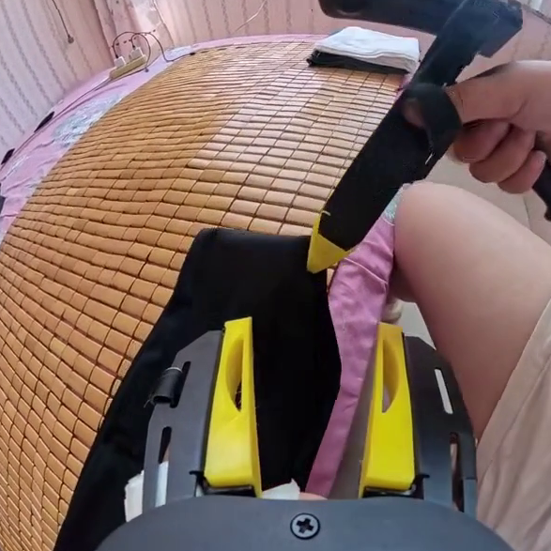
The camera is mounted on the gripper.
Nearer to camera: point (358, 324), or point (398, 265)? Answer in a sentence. Point (358, 324) is in front.
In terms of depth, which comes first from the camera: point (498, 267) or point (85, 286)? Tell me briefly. Closer: point (498, 267)
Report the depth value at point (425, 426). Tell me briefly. Maybe 6.1 centimetres.
